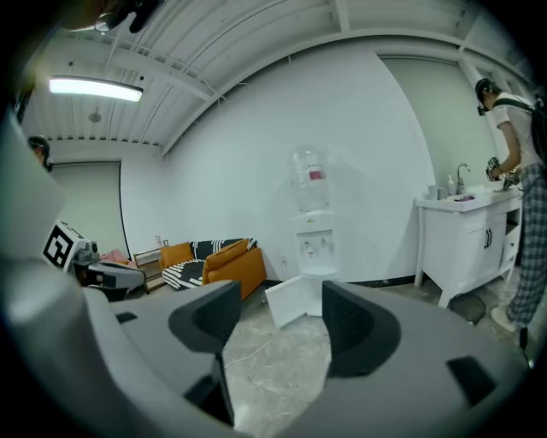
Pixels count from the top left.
**Can you tell how far point (268, 203) is from the camera? Measure in m.**
1.38 meters

**Estimate the true distance between the dispenser seen at (314, 228) and point (315, 142). Measure in m.**
0.82 meters

**Point (261, 226) closer than 4 meters to the lens? Answer yes or no.**
yes

